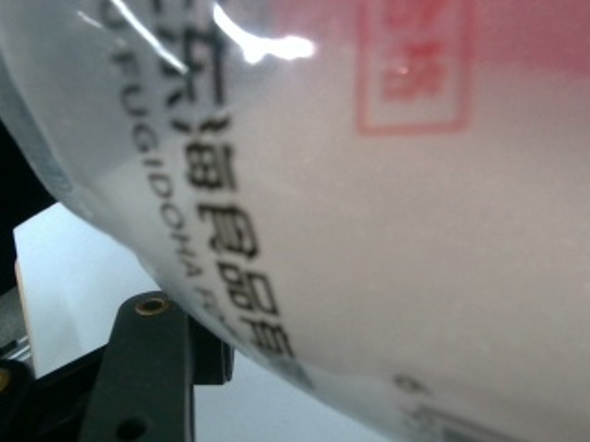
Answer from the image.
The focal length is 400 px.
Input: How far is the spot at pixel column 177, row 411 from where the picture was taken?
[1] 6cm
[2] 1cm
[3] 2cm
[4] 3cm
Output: 1
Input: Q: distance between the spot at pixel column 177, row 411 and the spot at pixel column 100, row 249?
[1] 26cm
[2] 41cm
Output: 1
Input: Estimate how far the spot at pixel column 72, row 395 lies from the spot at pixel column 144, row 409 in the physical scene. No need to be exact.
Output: 2cm.
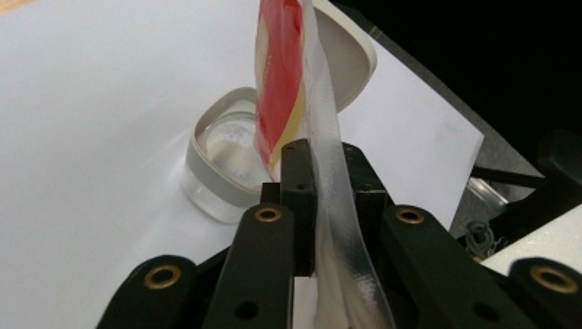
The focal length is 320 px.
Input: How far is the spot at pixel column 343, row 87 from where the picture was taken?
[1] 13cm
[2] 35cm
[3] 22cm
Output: 3
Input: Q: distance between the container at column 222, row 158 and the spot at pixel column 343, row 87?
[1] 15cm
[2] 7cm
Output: 1
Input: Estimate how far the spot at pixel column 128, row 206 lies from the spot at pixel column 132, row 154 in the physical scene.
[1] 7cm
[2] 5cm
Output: 2
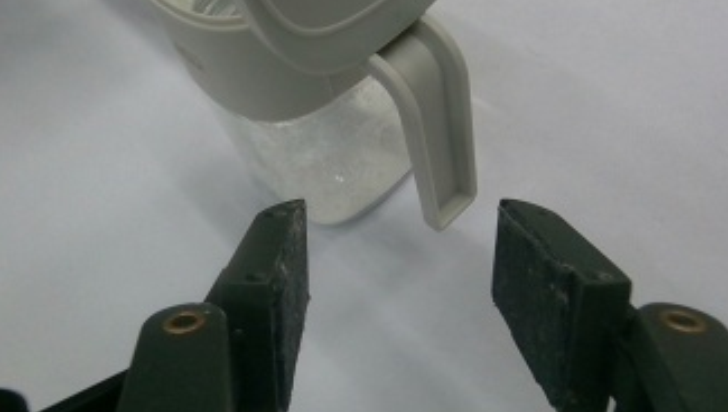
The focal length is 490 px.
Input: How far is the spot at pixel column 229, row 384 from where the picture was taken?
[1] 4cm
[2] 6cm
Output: 2
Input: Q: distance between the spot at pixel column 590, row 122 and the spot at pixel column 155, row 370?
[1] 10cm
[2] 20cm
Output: 2
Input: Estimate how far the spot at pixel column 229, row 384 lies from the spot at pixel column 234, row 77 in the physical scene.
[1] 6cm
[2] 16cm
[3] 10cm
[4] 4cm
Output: 3
